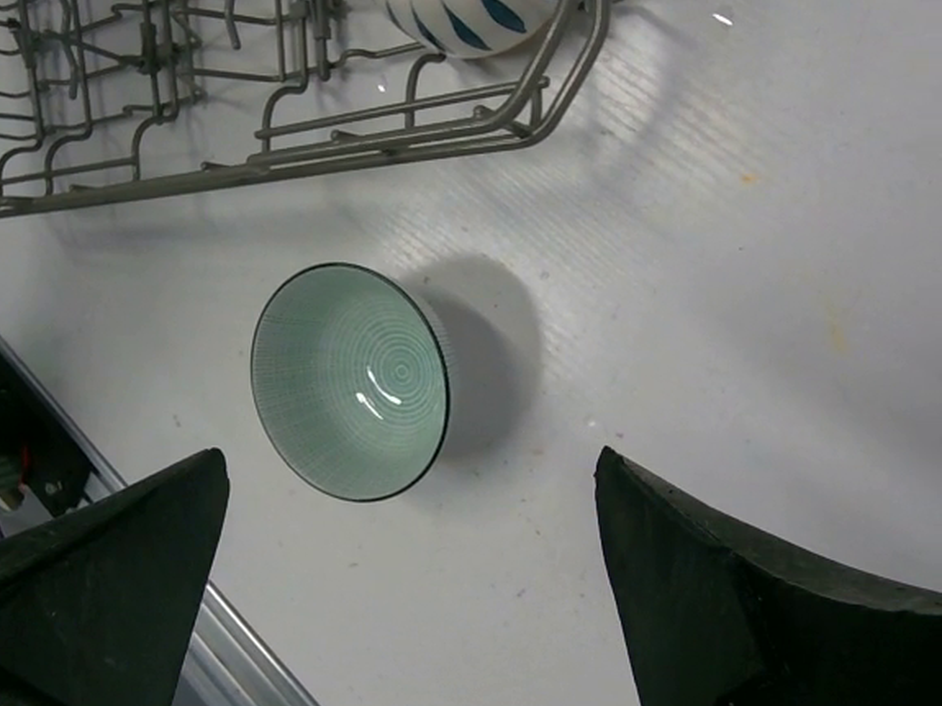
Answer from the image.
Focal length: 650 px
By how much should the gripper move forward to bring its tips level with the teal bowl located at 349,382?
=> Approx. 14.3 centimetres.
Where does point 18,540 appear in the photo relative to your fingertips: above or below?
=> Below.
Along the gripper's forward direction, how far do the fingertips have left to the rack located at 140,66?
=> Approx. 31.8 centimetres.
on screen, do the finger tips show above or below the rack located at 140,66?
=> Below.
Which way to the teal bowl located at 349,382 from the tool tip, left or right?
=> Left.
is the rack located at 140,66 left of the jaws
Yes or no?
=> Yes.
